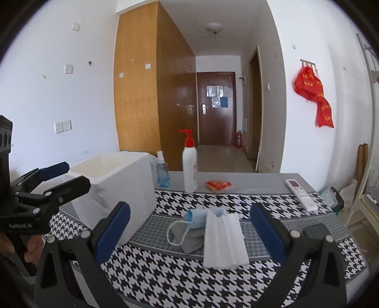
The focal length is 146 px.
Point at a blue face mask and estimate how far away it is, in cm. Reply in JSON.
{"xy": [198, 218], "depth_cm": 26.7}
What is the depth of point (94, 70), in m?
1.06
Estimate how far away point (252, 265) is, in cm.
20.1
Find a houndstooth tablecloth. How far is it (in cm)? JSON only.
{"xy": [166, 279], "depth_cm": 18.9}
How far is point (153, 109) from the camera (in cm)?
142.7
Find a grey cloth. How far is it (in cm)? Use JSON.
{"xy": [190, 241], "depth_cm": 26.3}
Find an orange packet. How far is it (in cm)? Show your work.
Position in the image: (217, 184)
Endpoints: (205, 185), (231, 185)
Apparent size = 231 - 205 = 26 px
True size ≈ 8.6 cm
Depth = focal length × true size / apparent size = 146 × 8.6 / 26 = 48.3 cm
